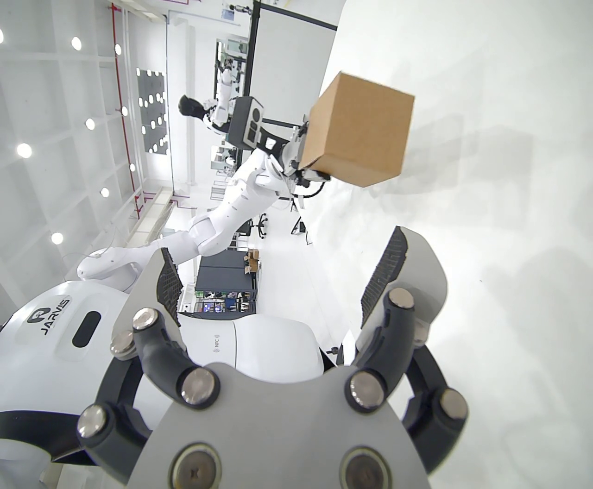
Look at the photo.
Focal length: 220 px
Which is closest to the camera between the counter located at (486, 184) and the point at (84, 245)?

counter located at (486, 184)

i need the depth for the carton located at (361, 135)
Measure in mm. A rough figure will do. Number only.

210

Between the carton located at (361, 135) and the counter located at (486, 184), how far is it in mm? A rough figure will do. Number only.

135

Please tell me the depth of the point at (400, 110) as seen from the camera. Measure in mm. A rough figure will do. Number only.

205

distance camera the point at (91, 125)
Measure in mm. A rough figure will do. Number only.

4134

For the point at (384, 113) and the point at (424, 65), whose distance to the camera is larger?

point at (424, 65)

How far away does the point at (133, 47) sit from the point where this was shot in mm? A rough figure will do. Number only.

4662

